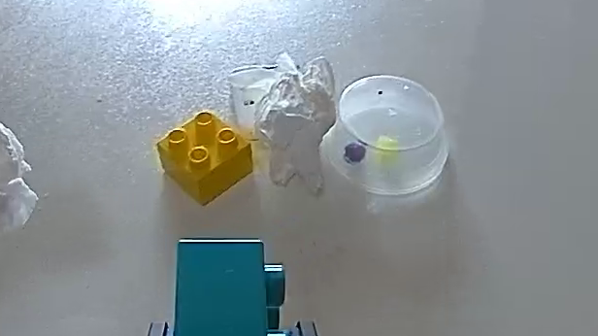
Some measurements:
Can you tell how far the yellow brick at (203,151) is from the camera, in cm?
26.3

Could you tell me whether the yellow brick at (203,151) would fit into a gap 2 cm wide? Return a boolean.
false

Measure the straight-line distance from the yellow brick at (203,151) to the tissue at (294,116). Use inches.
1.7

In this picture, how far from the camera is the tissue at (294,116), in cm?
25.7

